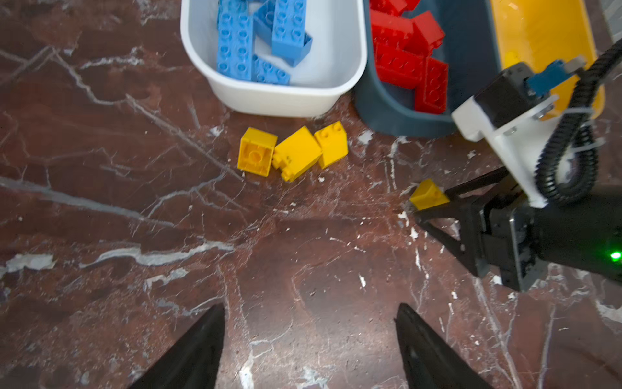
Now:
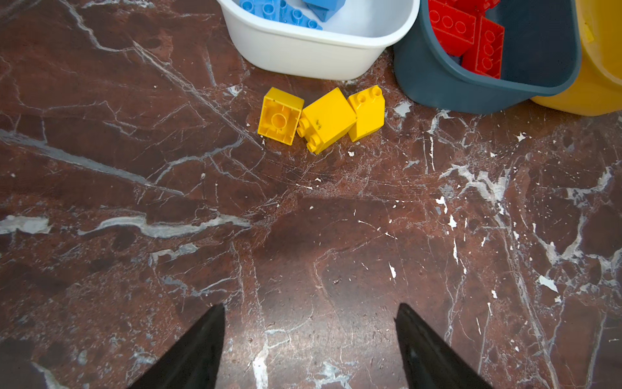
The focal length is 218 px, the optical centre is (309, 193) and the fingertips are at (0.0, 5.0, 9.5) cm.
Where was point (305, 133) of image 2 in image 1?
[279, 165]
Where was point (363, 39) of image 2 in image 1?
[320, 90]
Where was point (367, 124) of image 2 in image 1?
[332, 155]
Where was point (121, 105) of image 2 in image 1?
[116, 150]
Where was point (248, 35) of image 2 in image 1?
[225, 91]
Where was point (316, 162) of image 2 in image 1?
[291, 189]
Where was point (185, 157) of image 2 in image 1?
[174, 192]
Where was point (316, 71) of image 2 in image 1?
[286, 112]
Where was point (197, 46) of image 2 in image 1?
[182, 95]
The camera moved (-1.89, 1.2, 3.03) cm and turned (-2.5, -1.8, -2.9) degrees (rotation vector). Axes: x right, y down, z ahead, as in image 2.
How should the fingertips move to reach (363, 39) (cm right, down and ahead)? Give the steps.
Same point in image 1: (320, 90)
Lens distortion: small
With the camera's turn undone = (320, 90) rotated by (2.5, 1.8, 2.9) degrees = (333, 79)
Disparity in y = 79 − 39 = 40 px
Pixels from centre = 79 − 193 = -114 px
Depth = (focal length × move down − pixels from centre × move ahead) ÷ disparity = (218 × 1.2 − (-114) × 3.03) ÷ 40 = (261.6 − (-345.42)) ÷ 40 = 607.02 ÷ 40 = 15.2 cm
Right of the camera ≈ 3.8 cm
Down from the camera ≈ -10.1 cm
Offset = (right, down, depth) − fingertips = (3.8, -10.1, 15.2) − (0.0, 5.0, 9.5) = (3.8, -15.1, 5.7) cm
Between the fingers? no
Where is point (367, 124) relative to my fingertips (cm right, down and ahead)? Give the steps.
Same point in image 1: (332, 155)
Lens distortion: small
With the camera's turn undone = (332, 155) rotated by (2.5, 1.8, 2.9) degrees = (341, 146)
Disparity in x = 341 − 367 = -26 px
Pixels from centre = 341 − 309 = 32 px
Depth = (focal length × move right − pixels from centre × move ahead) ÷ disparity = (218 × (-1.89) − 32 × 3.03) ÷ (-26) = (-412.02 − 96.96) ÷ (-26) = -508.98 ÷ (-26) = 19.6 cm
Right of the camera ≈ 5.2 cm
Down from the camera ≈ -5.8 cm
Offset = (right, down, depth) − fingertips = (5.2, -5.8, 19.6) − (0.0, 5.0, 9.5) = (5.2, -10.8, 10.1) cm
Between the fingers? no
